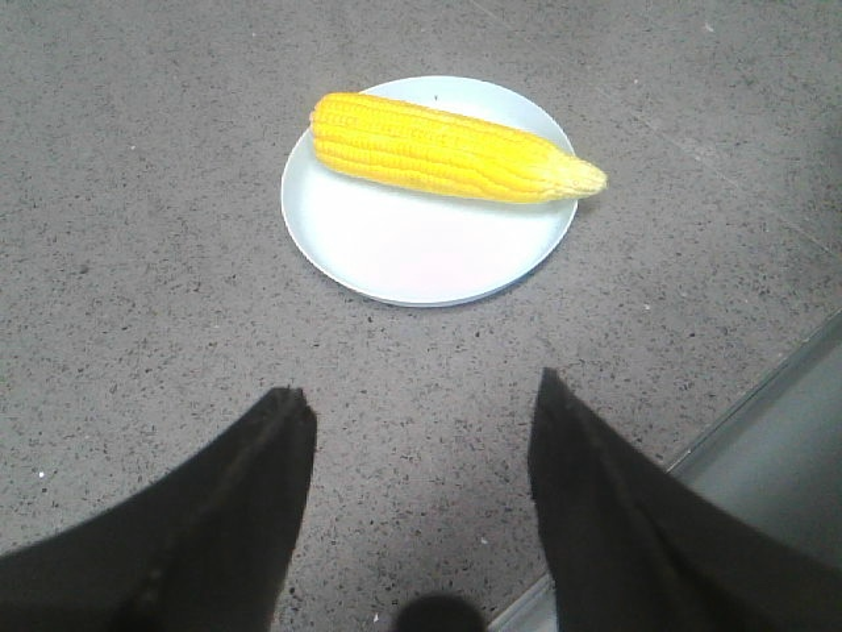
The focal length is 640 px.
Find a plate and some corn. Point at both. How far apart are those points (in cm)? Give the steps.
Plate: pixel (401, 246), depth ≈ 38.8 cm
Corn: pixel (387, 141), depth ≈ 38.0 cm
Difference in the image plane ≈ 6.2 cm
Depth difference = 38.8 - 38.0 = 0.8 cm
Distance = √(difference in the image plane² + depth difference²) = √(6.2² + 0.8²) = 6.3 cm
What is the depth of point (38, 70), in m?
0.51
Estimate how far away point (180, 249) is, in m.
0.40
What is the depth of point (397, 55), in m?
0.49
